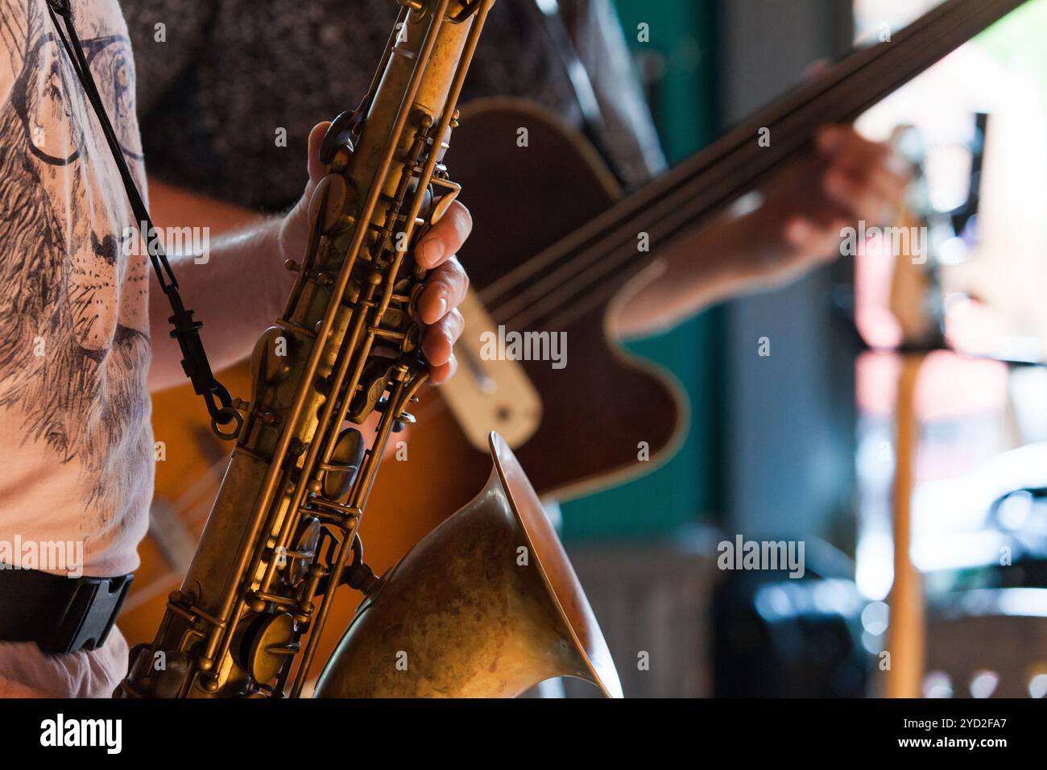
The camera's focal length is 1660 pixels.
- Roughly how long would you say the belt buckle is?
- about 5.3 cm
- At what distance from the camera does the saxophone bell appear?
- about 85.5 cm
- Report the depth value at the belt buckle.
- about 80.1 cm
